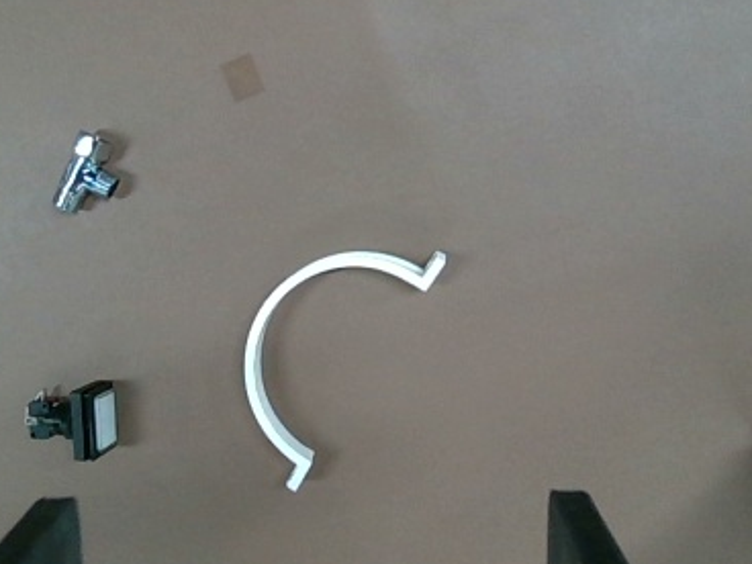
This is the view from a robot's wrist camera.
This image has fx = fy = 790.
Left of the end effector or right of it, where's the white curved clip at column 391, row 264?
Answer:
right
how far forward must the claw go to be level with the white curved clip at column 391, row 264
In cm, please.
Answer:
38.9
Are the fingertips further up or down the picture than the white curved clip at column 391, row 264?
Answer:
down
